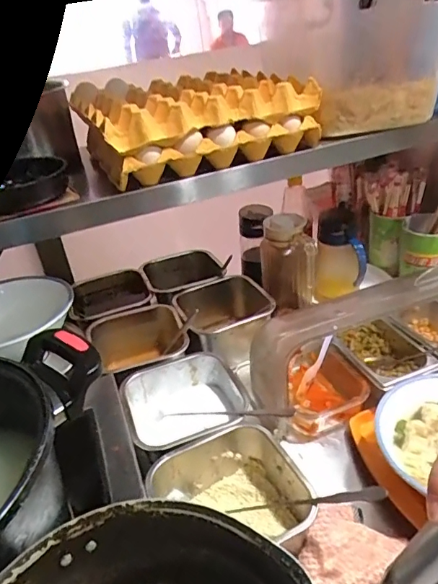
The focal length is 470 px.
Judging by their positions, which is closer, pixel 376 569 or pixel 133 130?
pixel 376 569

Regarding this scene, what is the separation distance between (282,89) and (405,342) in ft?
1.38

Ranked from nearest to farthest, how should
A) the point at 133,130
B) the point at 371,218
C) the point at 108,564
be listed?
the point at 108,564
the point at 133,130
the point at 371,218

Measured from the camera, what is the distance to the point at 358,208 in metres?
0.98

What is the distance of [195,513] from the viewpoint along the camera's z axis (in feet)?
1.10

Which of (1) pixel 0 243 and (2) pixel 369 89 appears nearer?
(2) pixel 369 89

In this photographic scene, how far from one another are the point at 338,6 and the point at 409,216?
1.349 feet

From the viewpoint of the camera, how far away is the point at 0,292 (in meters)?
0.70

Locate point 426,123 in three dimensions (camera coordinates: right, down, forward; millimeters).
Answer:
(311, -253, 704)

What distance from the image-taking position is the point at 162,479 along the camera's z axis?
540 mm

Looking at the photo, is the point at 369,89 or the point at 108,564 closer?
the point at 108,564

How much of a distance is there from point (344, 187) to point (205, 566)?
2.779 feet

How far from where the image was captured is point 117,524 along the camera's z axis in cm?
34.1

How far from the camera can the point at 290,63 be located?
804 millimetres

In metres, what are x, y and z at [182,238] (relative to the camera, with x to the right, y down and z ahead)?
(-0.096, -0.141, 1.228)

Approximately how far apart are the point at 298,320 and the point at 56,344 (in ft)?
1.16

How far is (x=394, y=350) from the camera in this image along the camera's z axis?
0.77 m

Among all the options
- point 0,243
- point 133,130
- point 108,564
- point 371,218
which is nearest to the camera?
point 108,564

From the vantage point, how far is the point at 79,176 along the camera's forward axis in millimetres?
721

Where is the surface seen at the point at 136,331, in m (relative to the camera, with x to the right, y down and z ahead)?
(-0.145, 0.069, 0.832)

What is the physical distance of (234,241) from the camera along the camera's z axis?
115.6 cm

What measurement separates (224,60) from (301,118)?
0.41 metres

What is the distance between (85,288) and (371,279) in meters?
0.59
